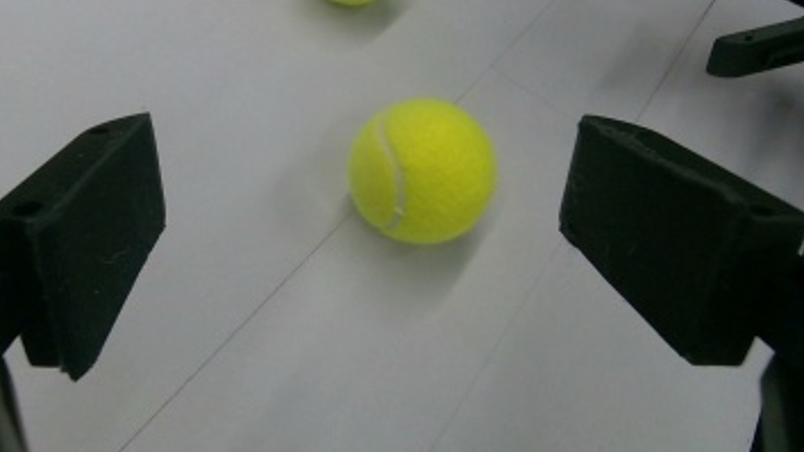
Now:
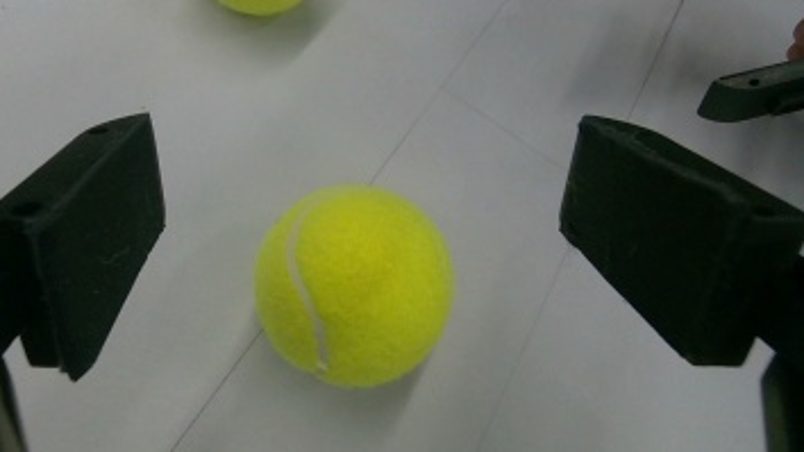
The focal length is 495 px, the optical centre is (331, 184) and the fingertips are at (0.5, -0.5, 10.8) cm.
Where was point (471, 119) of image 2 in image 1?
[515, 91]
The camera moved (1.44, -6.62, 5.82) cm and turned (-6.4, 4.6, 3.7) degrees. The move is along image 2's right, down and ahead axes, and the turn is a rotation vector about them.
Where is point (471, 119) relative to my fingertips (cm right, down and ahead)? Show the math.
Same point in image 1: (515, 91)
Lens distortion: small
Without the rotation = (515, 91) rotated by (6.4, -4.6, -3.7) degrees = (467, 25)
Disparity in y = 25 - 119 = -94 px
Pixels from centre = 25 - 184 = -159 px
Depth = (focal length · move down - pixels from centre · move ahead) / disparity = (495 · (-6.62) - (-159) · 5.82) / (-94) = (-3276.9 - (-925.38)) / (-94) = -2351.52 / (-94) = 25.0 cm
Right of the camera = (x - centre x) · depth / focal length = (471 - 331) · 25.0 / 495 = 7.1 cm
Down from the camera = (y - centre y) · depth / focal length = (119 - 184) · 25.0 / 495 = -3.3 cm
From the fingertips = (right, down, depth) - fingertips = (7.1, -3.3, 25.0) - (0.5, -0.5, 10.8) = (6.6, -2.8, 14.2) cm
Between the fingers? no
